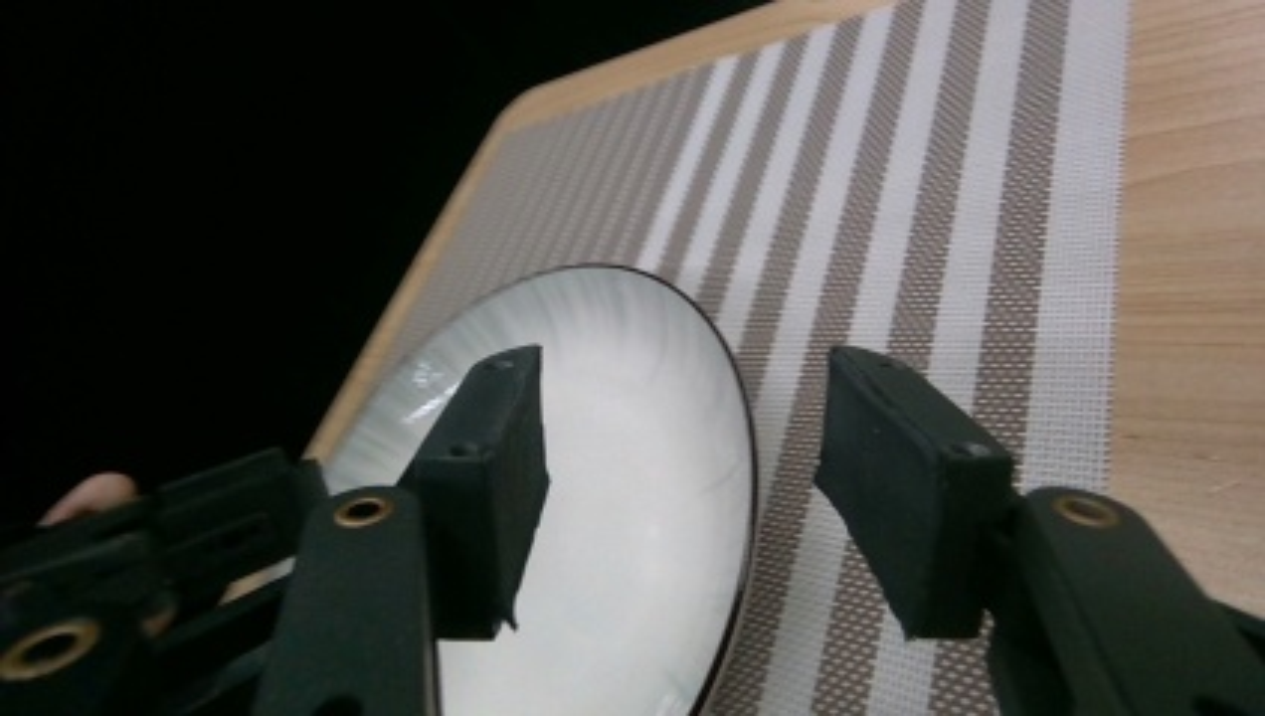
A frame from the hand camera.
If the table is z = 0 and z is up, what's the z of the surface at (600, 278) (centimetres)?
2.9 cm
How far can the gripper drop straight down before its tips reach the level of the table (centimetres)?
6.8 cm
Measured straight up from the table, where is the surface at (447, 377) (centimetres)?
2.1 cm
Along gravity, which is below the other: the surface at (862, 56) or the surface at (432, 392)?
the surface at (862, 56)
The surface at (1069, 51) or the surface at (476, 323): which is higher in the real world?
the surface at (476, 323)
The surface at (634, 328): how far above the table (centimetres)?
1.6 cm
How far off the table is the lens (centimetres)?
15.1 cm
